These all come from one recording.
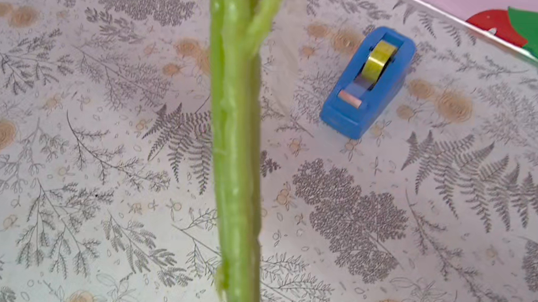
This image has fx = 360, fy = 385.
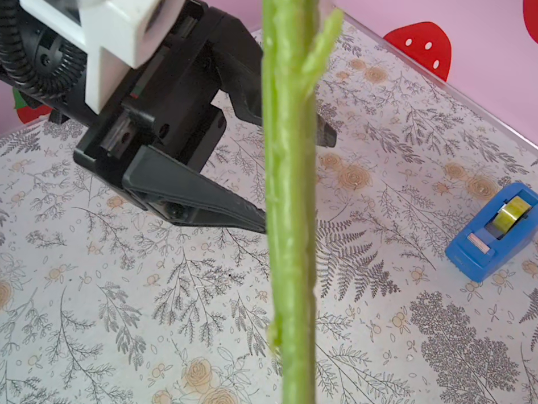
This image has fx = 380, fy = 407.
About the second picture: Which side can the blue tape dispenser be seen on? Right
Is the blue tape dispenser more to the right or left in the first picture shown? Right
